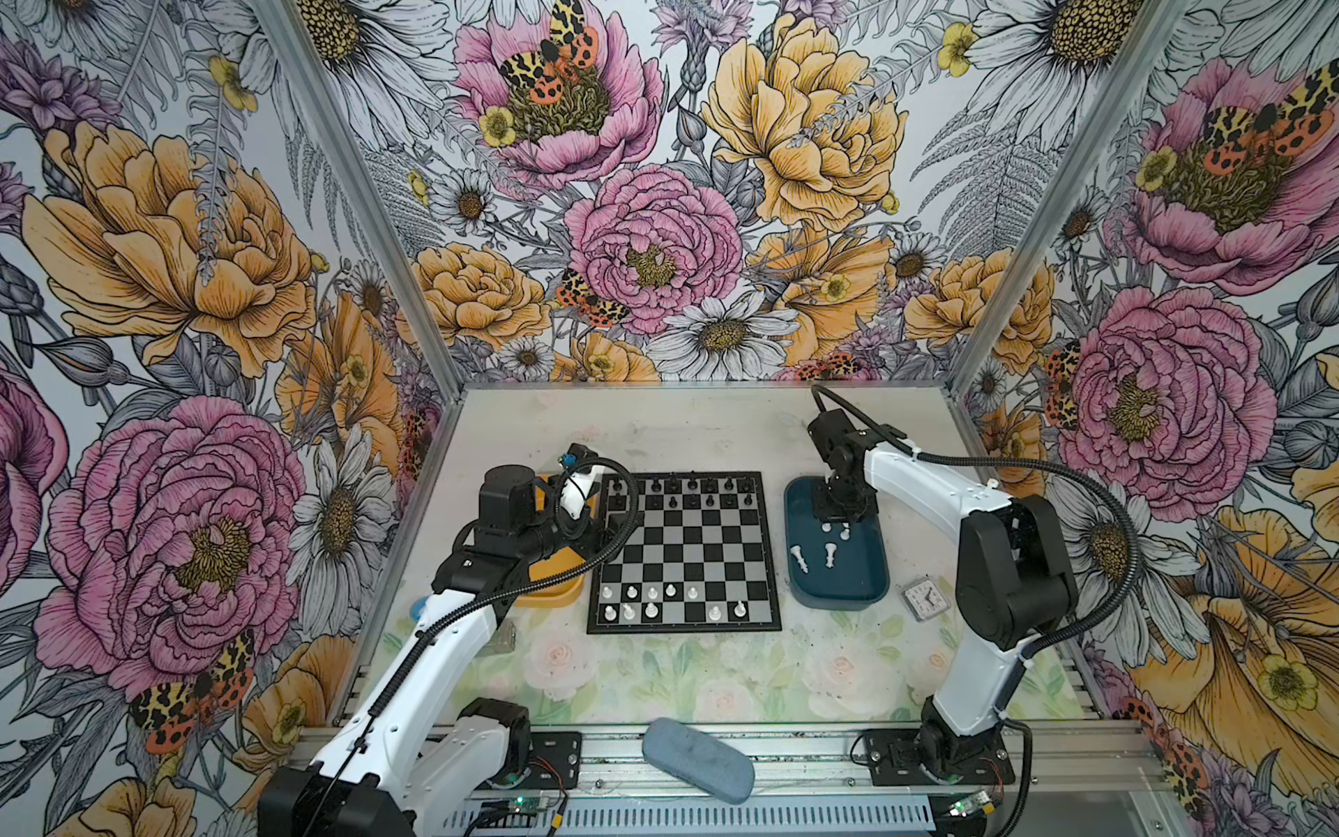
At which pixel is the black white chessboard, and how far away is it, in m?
(698, 560), 0.936 m
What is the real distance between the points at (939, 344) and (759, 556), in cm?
66.0
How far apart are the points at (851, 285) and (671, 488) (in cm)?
54.7
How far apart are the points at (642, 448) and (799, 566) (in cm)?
40.7
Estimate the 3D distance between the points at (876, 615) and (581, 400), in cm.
75.8
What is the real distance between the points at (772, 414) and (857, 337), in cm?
25.5
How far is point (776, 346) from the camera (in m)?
1.193
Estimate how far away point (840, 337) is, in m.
1.179
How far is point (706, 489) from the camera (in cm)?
103.2
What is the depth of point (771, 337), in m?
1.180
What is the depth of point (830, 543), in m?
0.954
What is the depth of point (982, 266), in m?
1.051
